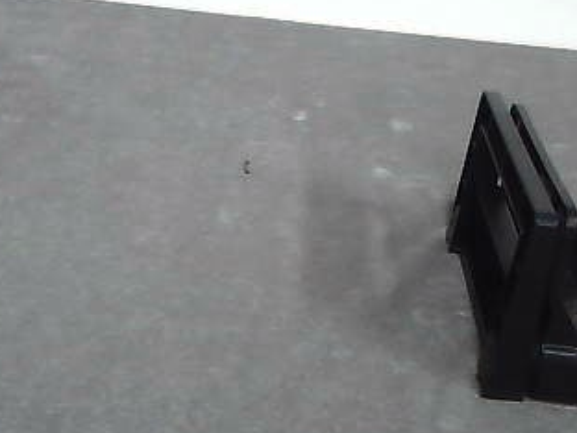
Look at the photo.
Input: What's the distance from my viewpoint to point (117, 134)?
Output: 49.7 cm
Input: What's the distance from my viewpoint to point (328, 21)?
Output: 73.0 cm
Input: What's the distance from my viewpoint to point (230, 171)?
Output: 47.0 cm
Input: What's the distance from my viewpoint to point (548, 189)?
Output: 31.2 cm
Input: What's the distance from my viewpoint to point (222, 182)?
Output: 45.8 cm
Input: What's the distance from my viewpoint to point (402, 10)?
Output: 72.4 cm
